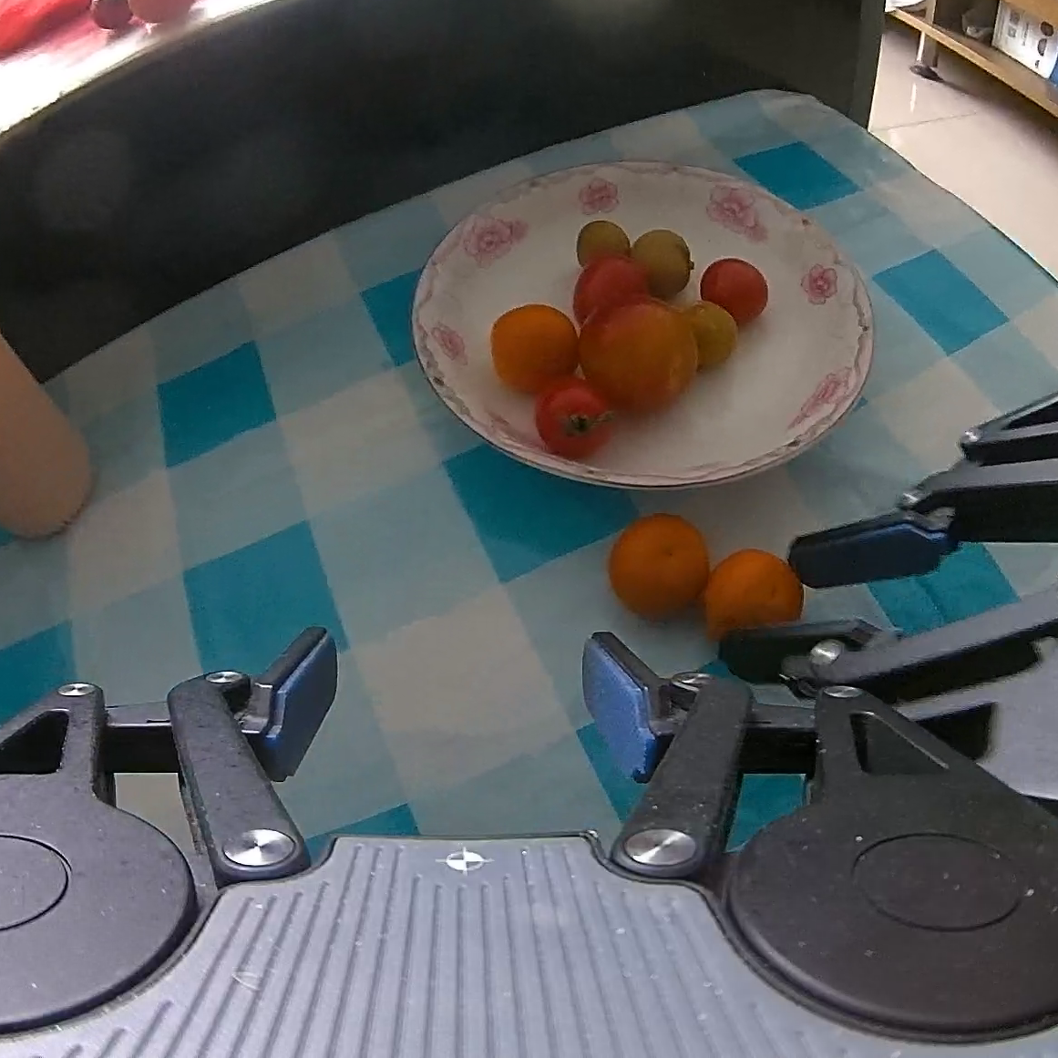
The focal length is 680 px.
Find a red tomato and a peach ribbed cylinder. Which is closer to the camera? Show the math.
Red tomato: at (574, 418), depth ≈ 21.7 cm
Peach ribbed cylinder: at (17, 459), depth ≈ 23.9 cm
Comparison: 21.7 < 23.9
Closer: red tomato
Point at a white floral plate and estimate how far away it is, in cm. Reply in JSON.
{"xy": [796, 368], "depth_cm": 24.6}
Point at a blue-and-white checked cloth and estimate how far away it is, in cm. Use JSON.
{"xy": [285, 476], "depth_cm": 27.2}
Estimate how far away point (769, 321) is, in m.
0.26
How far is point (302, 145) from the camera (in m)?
0.30
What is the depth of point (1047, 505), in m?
0.12
